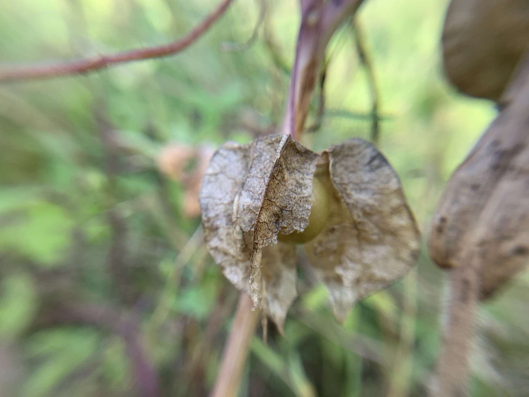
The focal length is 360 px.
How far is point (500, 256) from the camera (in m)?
0.037
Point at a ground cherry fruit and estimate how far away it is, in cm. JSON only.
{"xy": [313, 217], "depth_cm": 4.3}
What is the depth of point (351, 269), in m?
0.046
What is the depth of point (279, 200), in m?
0.039
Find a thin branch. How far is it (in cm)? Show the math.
Pixel: (371, 80)
Edge pixels: (357, 20), (377, 143)
Size in pixels = sqrt((377 - 357)**2 + (143 - 20)**2) = 125 px
True size ~ 1.9 cm
Distance from the camera = focal length * true size / size in pixels = 360 * 1.9 / 125 = 5.5 cm
